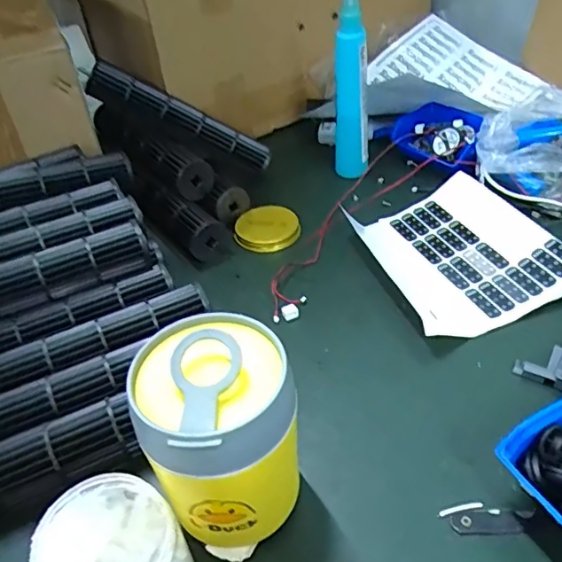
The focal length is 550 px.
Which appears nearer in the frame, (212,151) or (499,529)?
(499,529)

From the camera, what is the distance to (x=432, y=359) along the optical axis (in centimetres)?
46.5

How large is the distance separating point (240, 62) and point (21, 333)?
1.461 feet

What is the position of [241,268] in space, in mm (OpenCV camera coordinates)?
(-41, -14, 578)

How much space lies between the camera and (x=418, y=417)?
1.390 feet

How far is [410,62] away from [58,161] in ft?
1.739

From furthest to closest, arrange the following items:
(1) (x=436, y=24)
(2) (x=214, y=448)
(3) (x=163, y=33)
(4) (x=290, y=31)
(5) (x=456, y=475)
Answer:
1. (1) (x=436, y=24)
2. (4) (x=290, y=31)
3. (3) (x=163, y=33)
4. (5) (x=456, y=475)
5. (2) (x=214, y=448)

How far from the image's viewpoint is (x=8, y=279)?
0.464 meters

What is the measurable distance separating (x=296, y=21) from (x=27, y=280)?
0.501 meters

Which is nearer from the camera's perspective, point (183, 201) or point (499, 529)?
point (499, 529)

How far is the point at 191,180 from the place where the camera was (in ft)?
1.983

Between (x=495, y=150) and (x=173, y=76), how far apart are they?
1.306 feet

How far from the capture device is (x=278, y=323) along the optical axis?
0.507m

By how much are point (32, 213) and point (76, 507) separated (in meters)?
0.334

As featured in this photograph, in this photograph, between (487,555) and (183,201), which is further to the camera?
(183,201)

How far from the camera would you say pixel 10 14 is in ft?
1.864

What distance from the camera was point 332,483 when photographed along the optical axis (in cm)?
38.4

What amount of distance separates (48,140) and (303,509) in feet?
1.819

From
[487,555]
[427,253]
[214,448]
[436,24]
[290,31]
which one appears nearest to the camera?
[214,448]

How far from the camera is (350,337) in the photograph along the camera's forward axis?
0.498 metres

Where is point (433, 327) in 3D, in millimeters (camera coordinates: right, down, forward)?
(128, 39, 461)

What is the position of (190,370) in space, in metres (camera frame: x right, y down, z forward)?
(-0.051, 0.051, 0.309)

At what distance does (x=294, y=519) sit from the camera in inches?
14.48
